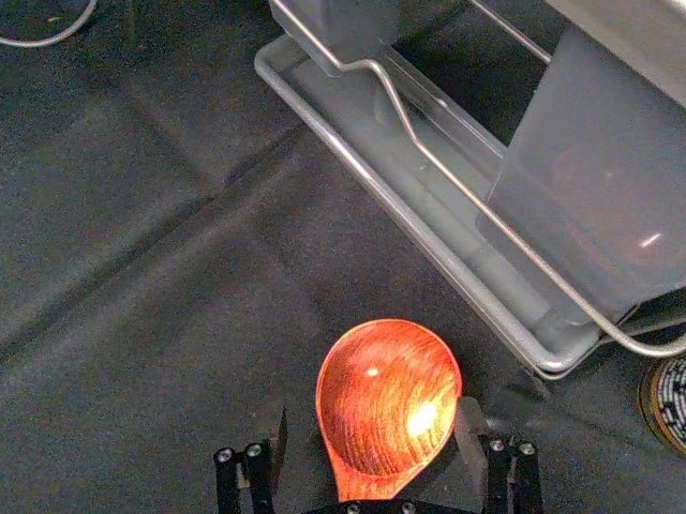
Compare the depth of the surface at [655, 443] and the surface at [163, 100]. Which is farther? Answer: In this photo, of the surface at [655, 443] and the surface at [163, 100], the more distant one is the surface at [163, 100].
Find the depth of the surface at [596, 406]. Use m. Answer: The picture puts the surface at [596, 406] at a depth of 0.187m.
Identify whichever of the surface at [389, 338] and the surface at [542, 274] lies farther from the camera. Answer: Of the surface at [389, 338] and the surface at [542, 274], the one farther from the camera is the surface at [389, 338].
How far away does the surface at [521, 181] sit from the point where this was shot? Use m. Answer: The distance from the camera to the surface at [521, 181] is 0.134m.
